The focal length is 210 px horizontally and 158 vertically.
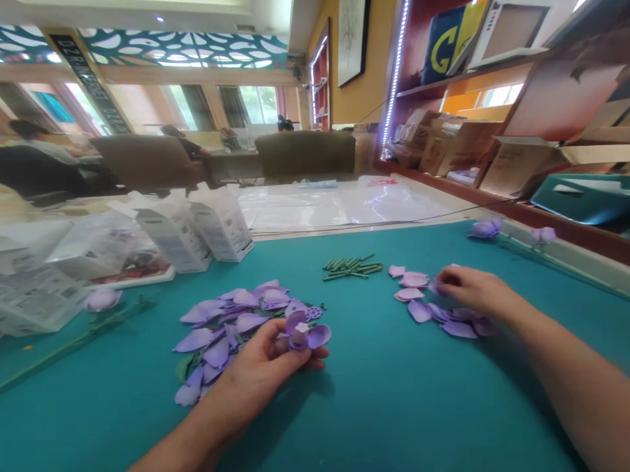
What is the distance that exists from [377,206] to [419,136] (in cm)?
59.9

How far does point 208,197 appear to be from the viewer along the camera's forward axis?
45.2cm

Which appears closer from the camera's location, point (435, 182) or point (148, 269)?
point (148, 269)

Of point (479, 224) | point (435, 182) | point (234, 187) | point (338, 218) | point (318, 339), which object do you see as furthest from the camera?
point (435, 182)

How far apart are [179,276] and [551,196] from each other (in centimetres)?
93.6

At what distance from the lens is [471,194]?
0.70 metres

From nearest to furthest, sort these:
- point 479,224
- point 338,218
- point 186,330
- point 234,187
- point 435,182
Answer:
point 186,330, point 234,187, point 479,224, point 338,218, point 435,182

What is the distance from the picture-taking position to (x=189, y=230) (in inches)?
17.27

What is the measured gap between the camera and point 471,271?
0.29 metres

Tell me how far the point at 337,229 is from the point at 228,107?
778.5 cm

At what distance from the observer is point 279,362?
0.20 metres

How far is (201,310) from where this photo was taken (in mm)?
369

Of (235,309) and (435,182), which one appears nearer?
(235,309)

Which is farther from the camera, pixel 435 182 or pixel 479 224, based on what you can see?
pixel 435 182

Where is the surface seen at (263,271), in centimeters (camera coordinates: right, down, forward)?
(-11.4, 10.6, 47.0)

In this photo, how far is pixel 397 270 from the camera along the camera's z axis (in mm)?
433

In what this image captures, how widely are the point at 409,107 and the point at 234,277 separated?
1446 mm

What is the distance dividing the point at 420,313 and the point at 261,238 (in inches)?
18.36

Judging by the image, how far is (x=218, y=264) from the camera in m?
0.51

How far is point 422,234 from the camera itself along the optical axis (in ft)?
1.90

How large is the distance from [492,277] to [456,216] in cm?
52.7

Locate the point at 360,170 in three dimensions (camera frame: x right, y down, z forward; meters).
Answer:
(0.394, -0.758, 1.771)

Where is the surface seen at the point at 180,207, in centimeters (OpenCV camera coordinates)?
(-25.5, -7.4, 41.3)
